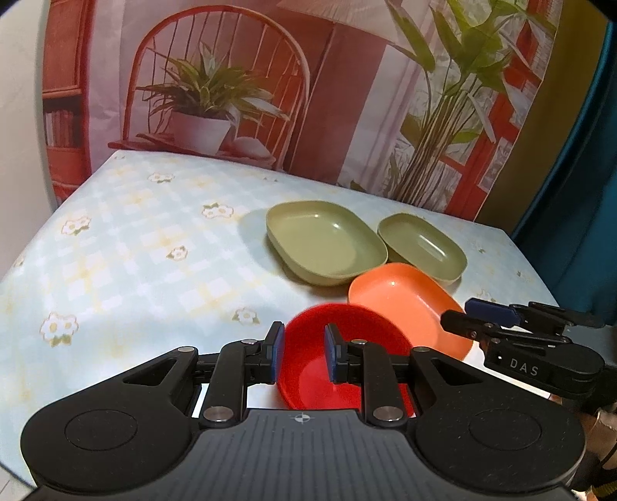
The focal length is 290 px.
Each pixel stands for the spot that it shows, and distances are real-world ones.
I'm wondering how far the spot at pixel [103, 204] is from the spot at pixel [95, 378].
They're about 25.6 centimeters apart.
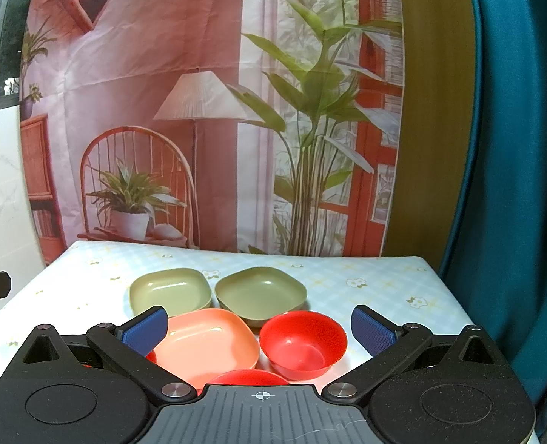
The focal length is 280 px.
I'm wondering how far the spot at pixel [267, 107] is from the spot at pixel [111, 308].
They're about 55.0 centimeters apart.
